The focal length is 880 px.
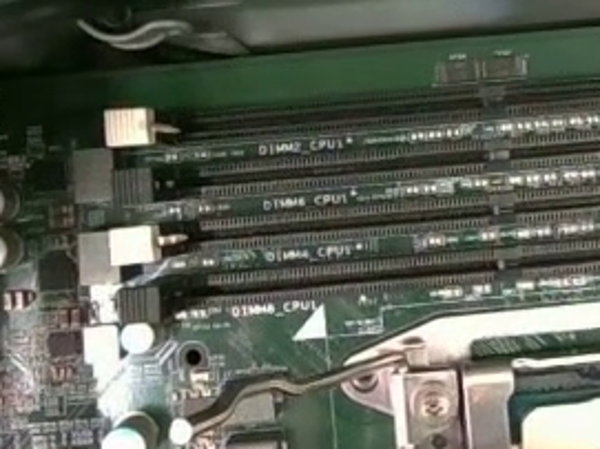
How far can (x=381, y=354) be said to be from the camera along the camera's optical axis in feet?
0.536

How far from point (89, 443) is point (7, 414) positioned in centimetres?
1.7

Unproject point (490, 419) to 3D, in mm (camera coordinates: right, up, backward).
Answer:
(35, -35, -160)

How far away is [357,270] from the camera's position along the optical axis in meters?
0.168

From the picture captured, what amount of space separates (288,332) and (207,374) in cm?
1.7

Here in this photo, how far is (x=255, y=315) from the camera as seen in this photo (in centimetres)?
17.1

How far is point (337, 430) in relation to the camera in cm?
17.1

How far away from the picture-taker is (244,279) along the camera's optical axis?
17.0 centimetres

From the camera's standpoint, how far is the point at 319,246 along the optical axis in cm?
16.8

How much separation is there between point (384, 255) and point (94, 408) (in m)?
0.062

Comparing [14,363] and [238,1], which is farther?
[14,363]

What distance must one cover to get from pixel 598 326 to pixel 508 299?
18mm

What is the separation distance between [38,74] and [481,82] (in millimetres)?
85

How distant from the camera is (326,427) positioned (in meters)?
0.171

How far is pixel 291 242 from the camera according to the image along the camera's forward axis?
168 millimetres

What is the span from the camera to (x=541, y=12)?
0.156m

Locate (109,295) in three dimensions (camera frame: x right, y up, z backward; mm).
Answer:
(-35, -13, -173)

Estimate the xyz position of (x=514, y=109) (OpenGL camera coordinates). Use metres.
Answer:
(0.041, 0.022, -0.163)

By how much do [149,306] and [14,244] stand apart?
0.113 feet
